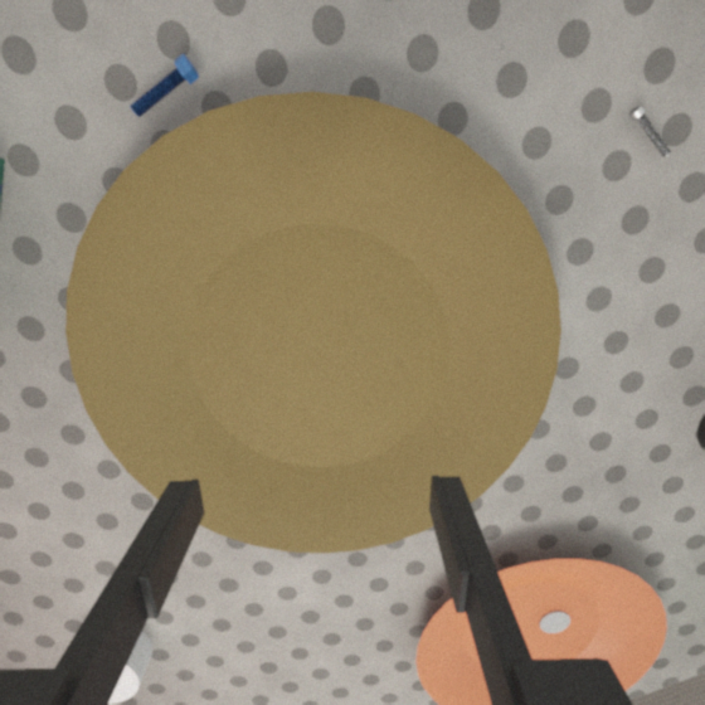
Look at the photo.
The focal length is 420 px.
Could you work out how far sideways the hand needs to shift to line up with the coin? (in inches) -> right 7 inches
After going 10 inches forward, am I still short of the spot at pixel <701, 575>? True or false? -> false
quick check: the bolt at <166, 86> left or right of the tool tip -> left
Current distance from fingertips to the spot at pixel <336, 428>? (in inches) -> 5 inches
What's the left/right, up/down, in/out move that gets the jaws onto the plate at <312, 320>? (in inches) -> left 0 inches, up 1 inch and forward 5 inches
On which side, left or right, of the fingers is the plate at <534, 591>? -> right
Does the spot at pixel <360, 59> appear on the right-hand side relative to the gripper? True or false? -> true
